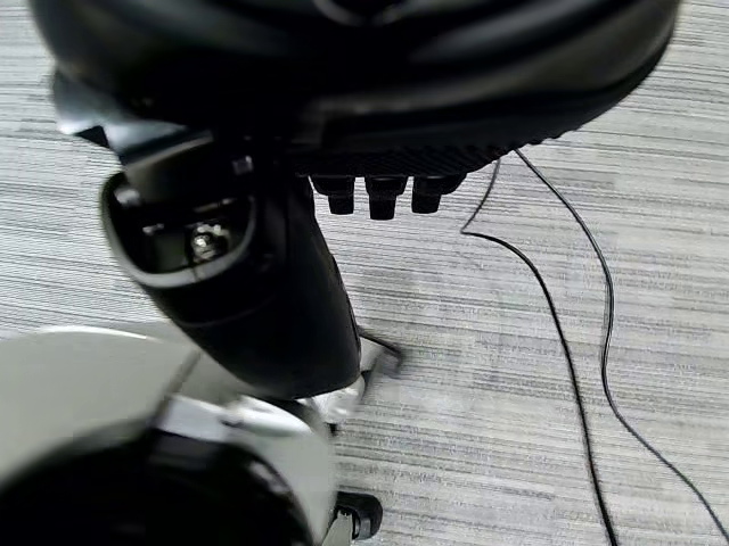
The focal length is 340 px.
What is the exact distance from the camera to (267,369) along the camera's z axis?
9.2 cm

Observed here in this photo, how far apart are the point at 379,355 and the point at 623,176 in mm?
603

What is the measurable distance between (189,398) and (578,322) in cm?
69.5

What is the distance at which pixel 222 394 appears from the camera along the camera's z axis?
6.12 inches

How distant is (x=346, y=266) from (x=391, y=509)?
1.467 feet

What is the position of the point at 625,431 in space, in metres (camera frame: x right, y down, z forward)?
(0.472, 0.267, 0.620)

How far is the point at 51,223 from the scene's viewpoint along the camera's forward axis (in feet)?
2.44

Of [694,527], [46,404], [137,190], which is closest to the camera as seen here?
[137,190]

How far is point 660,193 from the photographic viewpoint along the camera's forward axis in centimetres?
68.2

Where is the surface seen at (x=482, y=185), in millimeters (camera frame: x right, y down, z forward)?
(242, -200, 703)

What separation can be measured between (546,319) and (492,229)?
0.20 m

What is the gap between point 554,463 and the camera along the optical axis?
24.22 inches

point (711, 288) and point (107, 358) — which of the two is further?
point (711, 288)

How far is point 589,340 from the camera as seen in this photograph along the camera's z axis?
0.65 m

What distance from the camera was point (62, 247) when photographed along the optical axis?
73.1 cm

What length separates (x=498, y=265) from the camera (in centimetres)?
67.6

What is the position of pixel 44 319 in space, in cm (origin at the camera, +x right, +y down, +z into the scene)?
(-65.4, 7.2, 70.5)

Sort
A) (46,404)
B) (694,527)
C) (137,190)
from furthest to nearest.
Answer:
(694,527)
(46,404)
(137,190)

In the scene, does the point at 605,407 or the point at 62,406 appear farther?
the point at 605,407

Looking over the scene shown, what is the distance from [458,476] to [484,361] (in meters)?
0.21

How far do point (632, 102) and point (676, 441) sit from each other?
2.183 ft

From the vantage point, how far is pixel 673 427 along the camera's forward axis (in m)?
0.62

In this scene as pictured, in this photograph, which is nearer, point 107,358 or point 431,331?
point 107,358
